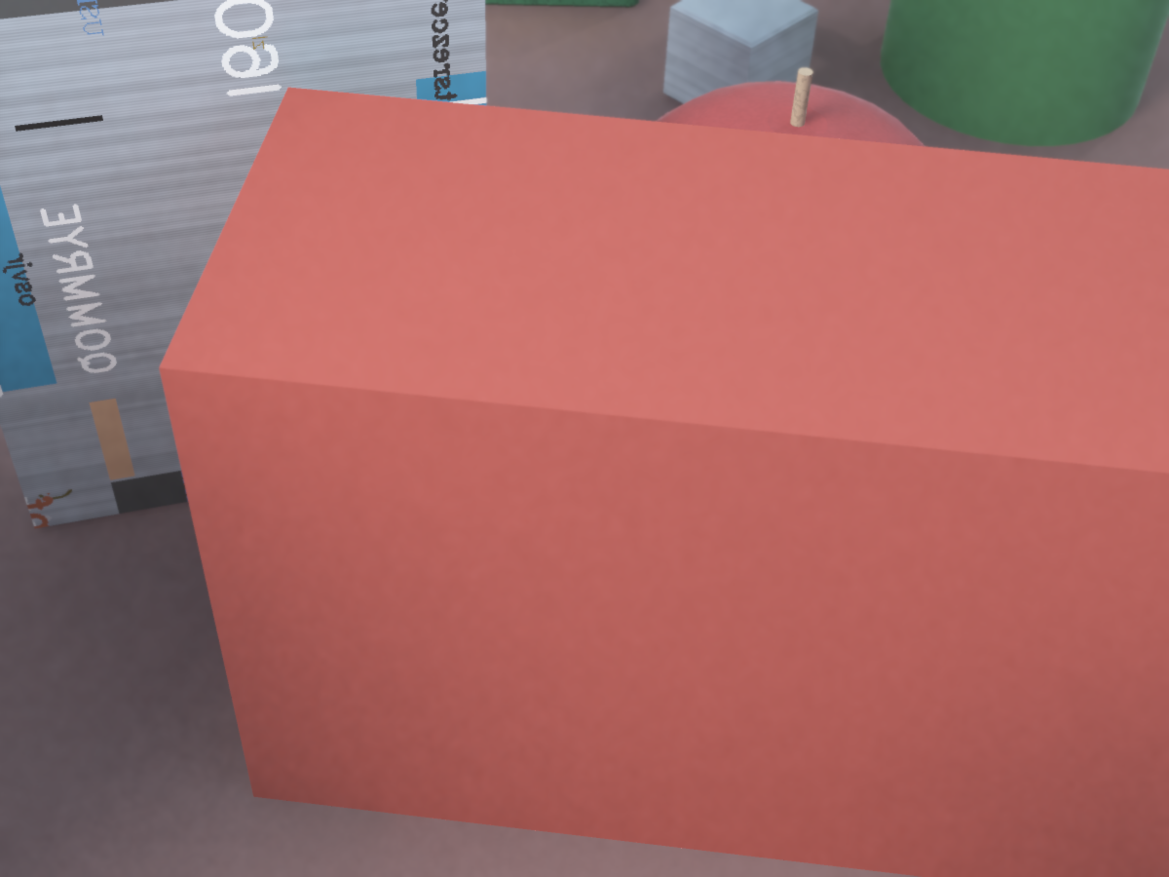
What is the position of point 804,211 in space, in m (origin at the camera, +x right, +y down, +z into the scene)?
(0.029, -0.030, 0.205)

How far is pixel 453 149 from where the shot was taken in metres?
0.212

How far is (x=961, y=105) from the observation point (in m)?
0.381

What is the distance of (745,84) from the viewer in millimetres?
284

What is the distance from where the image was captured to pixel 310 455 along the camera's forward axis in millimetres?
187

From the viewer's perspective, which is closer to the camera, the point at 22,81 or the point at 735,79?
the point at 22,81

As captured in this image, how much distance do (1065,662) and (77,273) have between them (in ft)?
0.528

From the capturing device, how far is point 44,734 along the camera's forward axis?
252 mm

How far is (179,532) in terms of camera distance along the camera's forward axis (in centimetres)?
28.3

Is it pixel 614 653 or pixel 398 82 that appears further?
pixel 398 82

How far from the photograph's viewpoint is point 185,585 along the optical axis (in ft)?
0.902

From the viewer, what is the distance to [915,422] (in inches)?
6.96

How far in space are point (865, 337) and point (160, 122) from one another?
113 millimetres

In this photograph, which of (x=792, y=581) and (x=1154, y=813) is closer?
(x=792, y=581)

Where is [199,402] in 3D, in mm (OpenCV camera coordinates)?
(-46, -4, 182)

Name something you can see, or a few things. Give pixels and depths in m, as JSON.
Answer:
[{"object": "cube", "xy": [735, 44], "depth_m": 0.366}]

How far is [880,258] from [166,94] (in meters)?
0.108

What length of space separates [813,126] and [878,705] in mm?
106
